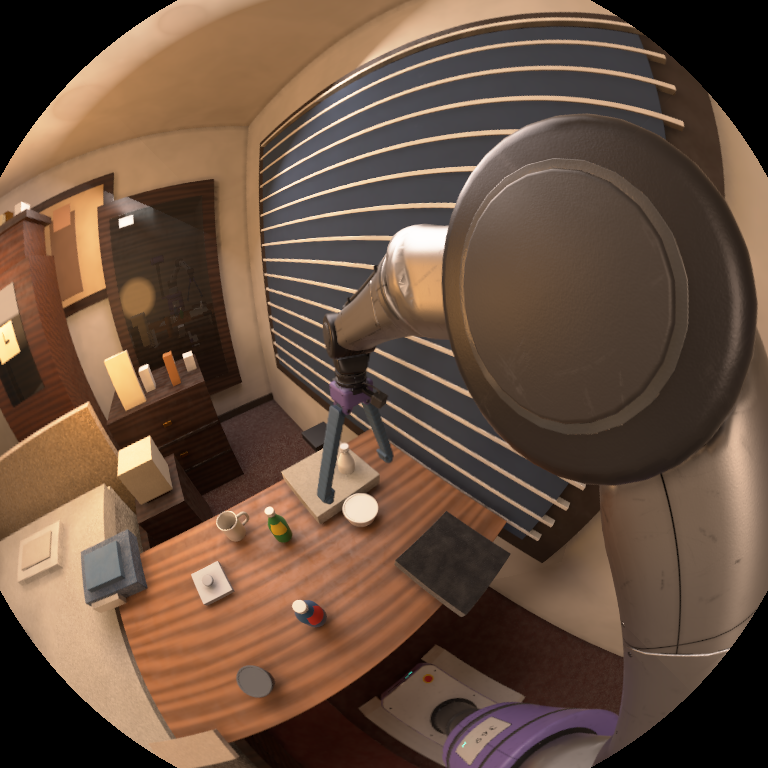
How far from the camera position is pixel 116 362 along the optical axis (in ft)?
2.937

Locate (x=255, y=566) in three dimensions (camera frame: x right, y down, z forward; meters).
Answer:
(-0.391, 0.555, 0.597)

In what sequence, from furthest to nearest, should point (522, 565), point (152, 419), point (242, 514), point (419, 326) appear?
point (152, 419) > point (522, 565) > point (242, 514) > point (419, 326)

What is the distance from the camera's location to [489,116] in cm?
36.0

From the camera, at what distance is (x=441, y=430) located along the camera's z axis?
2.972ft

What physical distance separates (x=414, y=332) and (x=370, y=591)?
2.372 feet

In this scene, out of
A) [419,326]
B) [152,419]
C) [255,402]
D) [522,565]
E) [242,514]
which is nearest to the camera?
[419,326]

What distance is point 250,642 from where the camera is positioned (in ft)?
1.270

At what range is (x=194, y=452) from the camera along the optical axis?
4.577ft

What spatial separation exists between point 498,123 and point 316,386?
1500 mm

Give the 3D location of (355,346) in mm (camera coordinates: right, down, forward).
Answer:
(-42, -55, 383)

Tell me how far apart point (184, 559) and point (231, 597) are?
0.226 metres

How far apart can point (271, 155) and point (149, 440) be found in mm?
1721

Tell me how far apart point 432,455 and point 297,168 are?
4.811 feet

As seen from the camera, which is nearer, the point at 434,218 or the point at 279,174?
the point at 434,218

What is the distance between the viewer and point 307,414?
1990 millimetres

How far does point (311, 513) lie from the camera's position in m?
0.775

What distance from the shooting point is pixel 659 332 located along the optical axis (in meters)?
0.032

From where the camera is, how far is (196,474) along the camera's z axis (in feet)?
4.747

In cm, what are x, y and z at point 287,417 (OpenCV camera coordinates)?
(-92.0, 31.9, 237.9)

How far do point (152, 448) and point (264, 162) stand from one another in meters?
1.771

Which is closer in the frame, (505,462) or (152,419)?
(505,462)

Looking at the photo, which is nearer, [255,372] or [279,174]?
[279,174]
